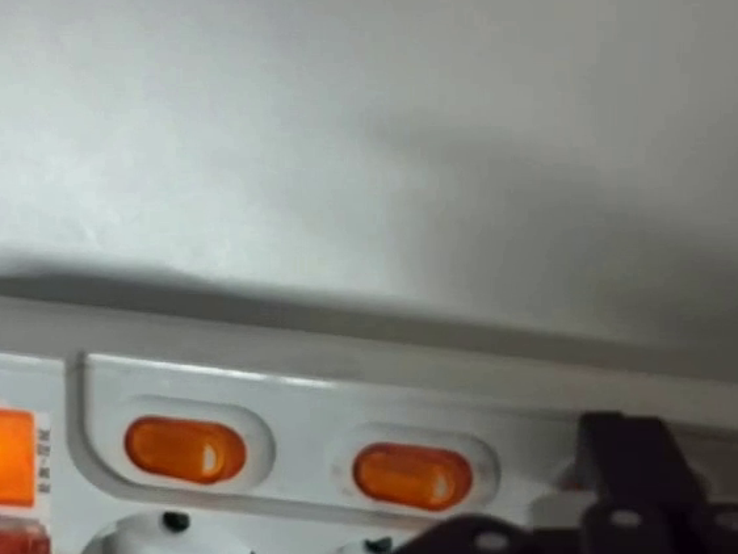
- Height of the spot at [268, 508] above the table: 36 mm
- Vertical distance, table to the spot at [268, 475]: 34 mm
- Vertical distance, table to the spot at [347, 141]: 0 mm
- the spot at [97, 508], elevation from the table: 37 mm
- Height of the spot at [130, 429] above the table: 35 mm
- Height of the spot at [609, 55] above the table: 0 mm
